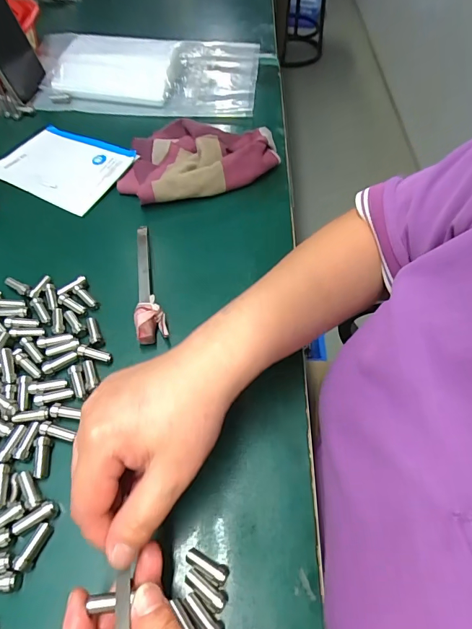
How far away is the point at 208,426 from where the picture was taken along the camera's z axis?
219 millimetres

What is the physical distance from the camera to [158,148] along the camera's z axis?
470 mm

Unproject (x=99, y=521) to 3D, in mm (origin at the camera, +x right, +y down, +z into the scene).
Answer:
(-70, 107, 208)

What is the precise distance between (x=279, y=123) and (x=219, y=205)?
0.18m

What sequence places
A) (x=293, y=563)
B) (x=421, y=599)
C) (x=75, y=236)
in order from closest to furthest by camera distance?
(x=421, y=599) → (x=293, y=563) → (x=75, y=236)

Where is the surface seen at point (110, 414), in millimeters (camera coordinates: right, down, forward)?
(-65, 52, 210)

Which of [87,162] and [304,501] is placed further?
[87,162]

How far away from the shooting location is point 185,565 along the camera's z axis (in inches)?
9.56

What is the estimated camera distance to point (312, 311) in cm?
28.1

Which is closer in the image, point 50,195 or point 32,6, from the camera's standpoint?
point 50,195

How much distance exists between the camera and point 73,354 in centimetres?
32.2

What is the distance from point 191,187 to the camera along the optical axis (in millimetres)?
423

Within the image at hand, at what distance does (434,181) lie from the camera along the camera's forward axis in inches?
10.55

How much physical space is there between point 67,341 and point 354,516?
0.25 m

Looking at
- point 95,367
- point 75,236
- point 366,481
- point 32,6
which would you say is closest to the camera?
point 366,481

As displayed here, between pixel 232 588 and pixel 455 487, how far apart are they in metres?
0.14

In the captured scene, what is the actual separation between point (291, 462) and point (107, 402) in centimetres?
13.9

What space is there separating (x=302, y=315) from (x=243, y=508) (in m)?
0.13

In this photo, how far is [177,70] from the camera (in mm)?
540

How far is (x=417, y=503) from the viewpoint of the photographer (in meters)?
0.20

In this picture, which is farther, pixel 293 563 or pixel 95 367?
pixel 95 367

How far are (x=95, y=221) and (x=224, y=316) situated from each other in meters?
0.24

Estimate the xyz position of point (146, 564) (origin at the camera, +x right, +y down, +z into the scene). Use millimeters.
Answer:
(-48, 135, 218)
